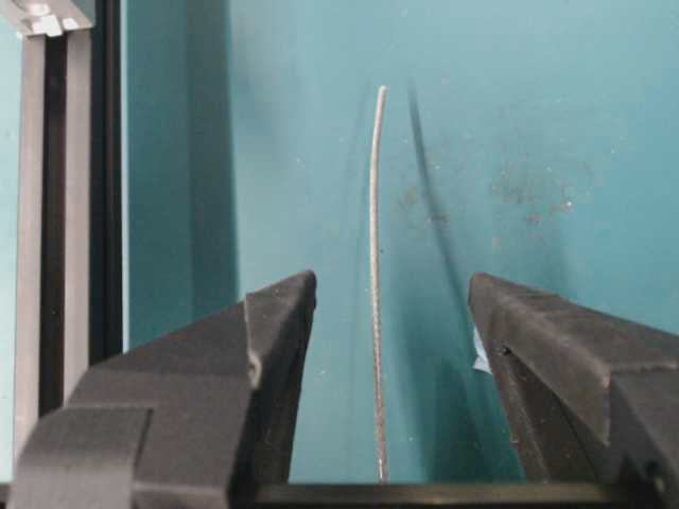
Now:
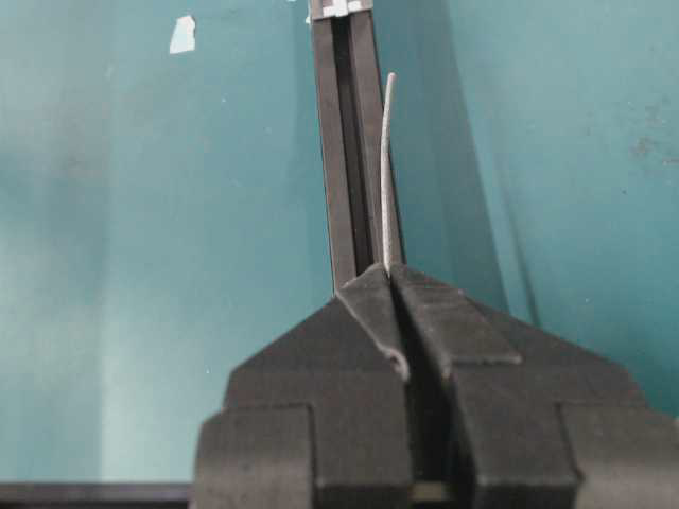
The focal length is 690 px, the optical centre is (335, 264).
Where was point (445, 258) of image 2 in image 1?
[186, 313]
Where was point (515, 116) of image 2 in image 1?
[281, 145]
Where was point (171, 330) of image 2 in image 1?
out of view
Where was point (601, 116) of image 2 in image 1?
[372, 154]
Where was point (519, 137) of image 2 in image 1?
[282, 172]
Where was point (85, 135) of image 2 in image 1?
out of view
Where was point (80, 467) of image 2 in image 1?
out of view
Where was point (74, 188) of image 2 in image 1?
out of view
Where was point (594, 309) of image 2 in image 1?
[330, 383]
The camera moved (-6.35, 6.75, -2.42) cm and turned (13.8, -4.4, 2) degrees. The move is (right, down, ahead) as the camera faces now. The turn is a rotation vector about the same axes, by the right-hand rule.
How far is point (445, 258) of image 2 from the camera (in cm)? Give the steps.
Same point in image 1: (186, 313)
Lens distortion: small
With the camera's turn undone = (186, 313) rotated by (-13.8, 4.4, -2) degrees = (240, 489)
Shift in y = 489 - 258 = 231 px
Pixels from centre = 489 - 264 = 225 px
Depth = (focal length × move down - pixels from centre × move ahead) / shift = (690 × 6.75 - 225 × (-2.42)) / 231 = (4657.5 - (-544.5)) / 231 = 5202 / 231 = 22.5 cm
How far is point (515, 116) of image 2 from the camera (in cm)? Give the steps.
Same point in image 1: (281, 145)
Lens distortion: small
With the camera's turn undone = (281, 145) rotated by (-13.8, 4.4, -2) degrees = (333, 314)
Shift in y = 314 - 116 = 198 px
Pixels from centre = 314 - 264 = 50 px
Depth = (focal length × move down - pixels from centre × move ahead) / shift = (690 × 6.75 - 50 × (-2.42)) / 198 = (4657.5 - (-121)) / 198 = 4778.5 / 198 = 24.1 cm
